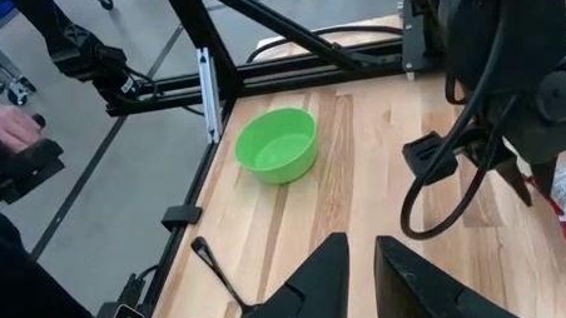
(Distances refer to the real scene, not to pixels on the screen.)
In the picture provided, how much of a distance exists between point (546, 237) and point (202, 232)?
0.42 m

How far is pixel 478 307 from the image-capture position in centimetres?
6.1

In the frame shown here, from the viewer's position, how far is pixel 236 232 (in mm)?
536

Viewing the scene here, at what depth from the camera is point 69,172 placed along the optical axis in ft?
7.85

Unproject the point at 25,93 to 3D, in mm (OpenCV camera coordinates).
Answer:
(-1891, -479, 3226)

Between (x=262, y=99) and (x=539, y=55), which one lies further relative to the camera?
(x=262, y=99)

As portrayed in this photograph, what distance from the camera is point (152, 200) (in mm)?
1971

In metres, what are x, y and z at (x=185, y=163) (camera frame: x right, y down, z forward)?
(-0.476, 0.025, 2.081)

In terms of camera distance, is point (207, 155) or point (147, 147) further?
point (147, 147)

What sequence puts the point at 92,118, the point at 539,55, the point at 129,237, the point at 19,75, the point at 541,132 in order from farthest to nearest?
the point at 19,75
the point at 92,118
the point at 129,237
the point at 541,132
the point at 539,55

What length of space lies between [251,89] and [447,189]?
399 millimetres

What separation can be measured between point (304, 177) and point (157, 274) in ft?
0.76

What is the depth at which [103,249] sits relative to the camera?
1863 mm

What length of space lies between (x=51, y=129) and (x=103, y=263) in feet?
4.55

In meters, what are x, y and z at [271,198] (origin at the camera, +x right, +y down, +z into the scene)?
(-0.015, 0.054, 0.554)

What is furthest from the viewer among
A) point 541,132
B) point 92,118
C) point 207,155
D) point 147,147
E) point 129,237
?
point 92,118

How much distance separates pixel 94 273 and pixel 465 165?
173.0 cm

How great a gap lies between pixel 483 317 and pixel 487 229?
0.40 meters

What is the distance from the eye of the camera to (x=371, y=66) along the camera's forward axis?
641 millimetres

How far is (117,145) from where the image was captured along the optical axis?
241.1 cm

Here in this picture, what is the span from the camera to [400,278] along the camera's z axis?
7.6 centimetres

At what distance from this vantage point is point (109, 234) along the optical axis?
1917mm

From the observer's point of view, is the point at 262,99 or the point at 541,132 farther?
the point at 262,99
